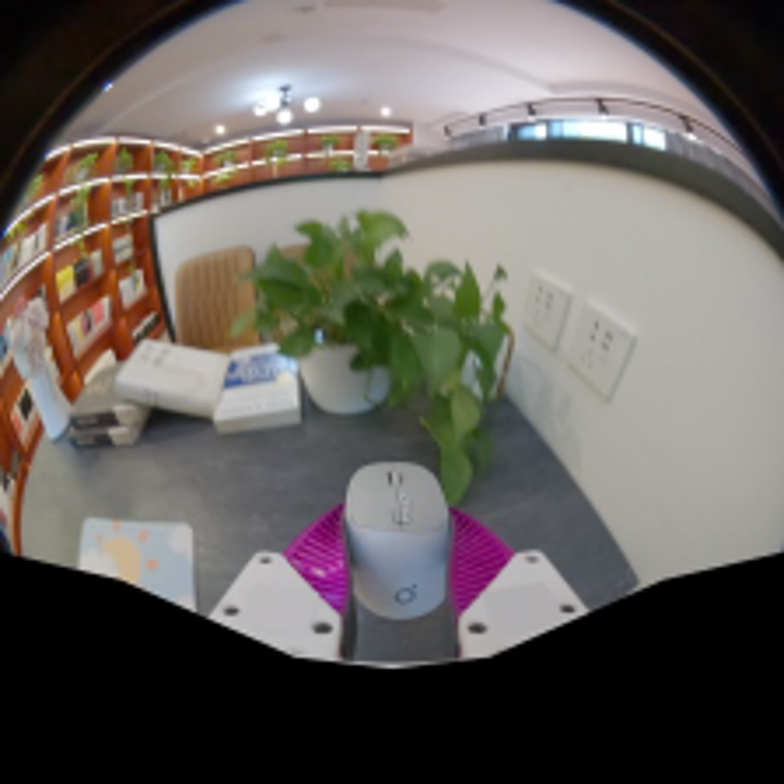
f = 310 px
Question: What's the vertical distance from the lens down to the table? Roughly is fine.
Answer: 308 millimeters

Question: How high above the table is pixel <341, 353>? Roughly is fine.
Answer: 116 millimeters

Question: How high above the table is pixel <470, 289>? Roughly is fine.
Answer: 216 millimeters

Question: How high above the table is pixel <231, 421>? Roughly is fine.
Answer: 21 millimeters

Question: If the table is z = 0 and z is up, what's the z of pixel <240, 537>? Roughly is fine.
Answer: 0 millimeters

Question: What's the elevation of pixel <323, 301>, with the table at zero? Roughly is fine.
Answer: 205 millimeters

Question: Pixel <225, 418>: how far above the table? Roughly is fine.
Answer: 28 millimeters

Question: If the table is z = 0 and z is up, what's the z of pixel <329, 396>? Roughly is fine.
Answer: 35 millimeters

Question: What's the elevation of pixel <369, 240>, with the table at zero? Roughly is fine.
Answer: 262 millimeters

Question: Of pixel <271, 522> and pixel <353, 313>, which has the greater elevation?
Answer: pixel <353, 313>

